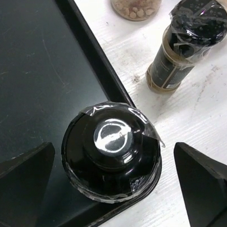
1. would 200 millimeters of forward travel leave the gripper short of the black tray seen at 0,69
no
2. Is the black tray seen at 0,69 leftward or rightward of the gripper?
left
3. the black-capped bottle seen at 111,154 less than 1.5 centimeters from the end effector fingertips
no
